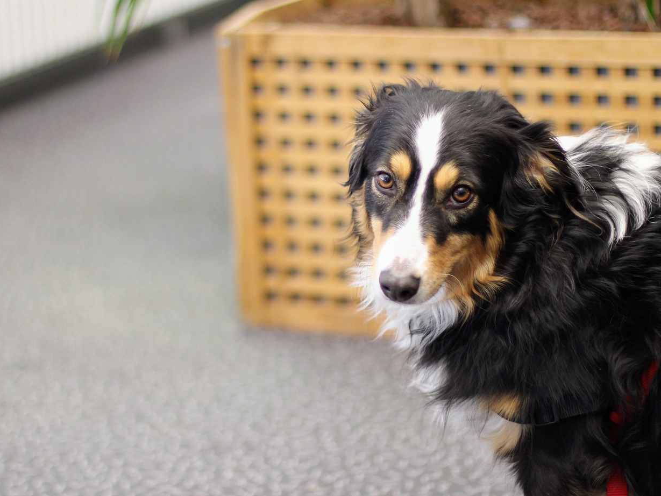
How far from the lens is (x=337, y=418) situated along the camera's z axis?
85.1 inches

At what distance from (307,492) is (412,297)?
76cm

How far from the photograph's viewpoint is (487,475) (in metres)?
1.92

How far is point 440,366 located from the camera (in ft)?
5.00

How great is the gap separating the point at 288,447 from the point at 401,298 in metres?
0.85

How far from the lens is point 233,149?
95.6 inches

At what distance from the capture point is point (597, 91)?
2123mm

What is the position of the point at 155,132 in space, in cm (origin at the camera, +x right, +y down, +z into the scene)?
(-112, -74, 453)

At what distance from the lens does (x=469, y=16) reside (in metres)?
2.74

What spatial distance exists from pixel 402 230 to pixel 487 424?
459mm

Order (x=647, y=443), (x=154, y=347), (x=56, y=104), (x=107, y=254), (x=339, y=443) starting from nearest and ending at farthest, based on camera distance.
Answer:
1. (x=647, y=443)
2. (x=339, y=443)
3. (x=154, y=347)
4. (x=107, y=254)
5. (x=56, y=104)

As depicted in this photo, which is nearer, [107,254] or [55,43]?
[107,254]

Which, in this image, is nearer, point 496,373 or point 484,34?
point 496,373

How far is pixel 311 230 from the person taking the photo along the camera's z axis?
2.49 meters

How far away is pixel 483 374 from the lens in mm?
1431

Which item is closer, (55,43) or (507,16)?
(507,16)

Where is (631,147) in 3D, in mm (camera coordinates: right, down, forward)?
(636, -212, 1497)

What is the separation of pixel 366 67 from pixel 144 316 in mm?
1259

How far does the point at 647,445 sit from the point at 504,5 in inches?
80.1

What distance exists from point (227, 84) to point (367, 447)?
124cm

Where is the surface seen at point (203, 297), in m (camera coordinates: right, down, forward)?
(-0.51, 0.20, 2.82)

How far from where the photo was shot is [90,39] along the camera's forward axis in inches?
216

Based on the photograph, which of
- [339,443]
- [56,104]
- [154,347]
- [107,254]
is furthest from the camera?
[56,104]
